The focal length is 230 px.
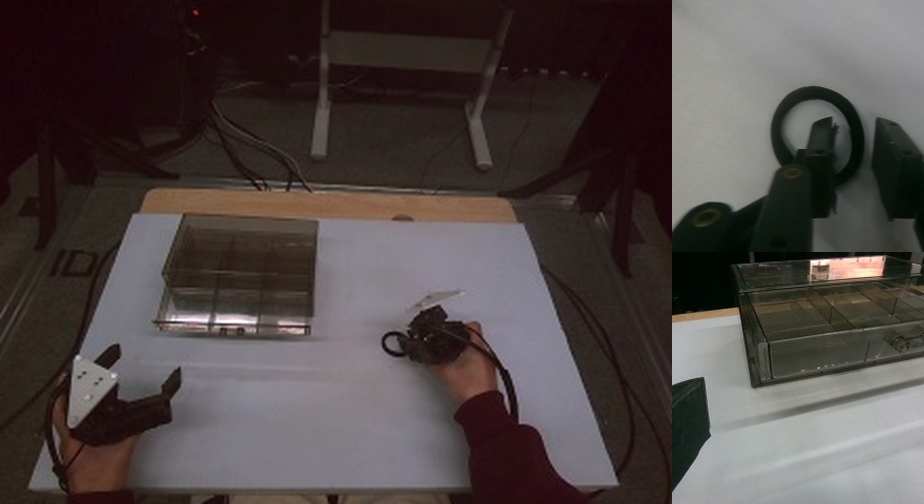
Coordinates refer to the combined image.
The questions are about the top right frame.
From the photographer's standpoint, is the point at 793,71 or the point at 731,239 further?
the point at 793,71

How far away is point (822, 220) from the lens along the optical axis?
0.106 metres

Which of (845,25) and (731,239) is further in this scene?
(845,25)

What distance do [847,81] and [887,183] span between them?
6.6cm

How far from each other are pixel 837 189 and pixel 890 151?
43 mm

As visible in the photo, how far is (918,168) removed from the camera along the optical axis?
0.066m

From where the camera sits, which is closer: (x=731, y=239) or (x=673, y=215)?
(x=731, y=239)

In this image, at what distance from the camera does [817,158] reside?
7.2 cm

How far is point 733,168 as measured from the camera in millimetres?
118

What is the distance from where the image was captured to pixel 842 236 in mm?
103

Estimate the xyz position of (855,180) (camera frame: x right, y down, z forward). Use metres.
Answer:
(0.028, 0.026, 0.108)

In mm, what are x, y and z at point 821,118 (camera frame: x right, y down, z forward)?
(13, -4, 119)

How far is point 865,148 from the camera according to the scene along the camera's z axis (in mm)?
112

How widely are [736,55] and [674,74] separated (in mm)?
35

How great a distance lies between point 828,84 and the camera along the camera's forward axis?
12.4 cm

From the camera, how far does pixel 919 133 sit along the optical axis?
0.364 feet
